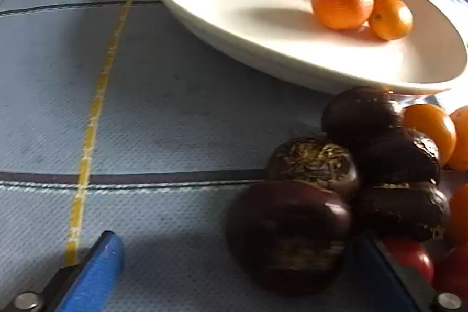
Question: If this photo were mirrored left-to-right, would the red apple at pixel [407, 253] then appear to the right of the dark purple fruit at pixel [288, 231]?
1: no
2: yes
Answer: 1

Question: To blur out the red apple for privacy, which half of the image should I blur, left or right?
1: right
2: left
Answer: 1

